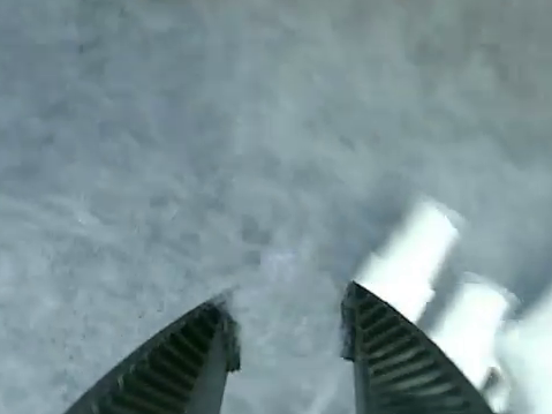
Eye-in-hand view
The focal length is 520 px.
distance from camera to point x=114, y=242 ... 177 mm
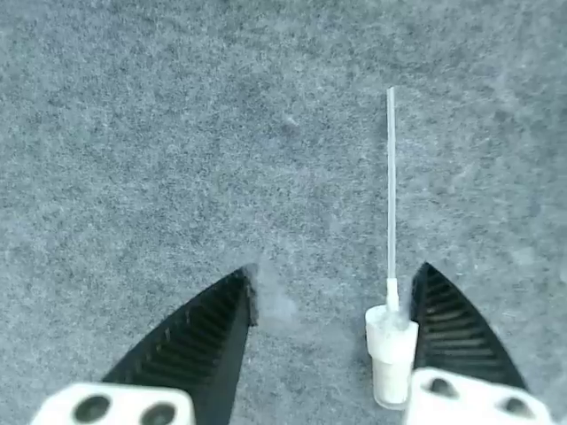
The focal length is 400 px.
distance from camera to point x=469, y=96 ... 160 mm
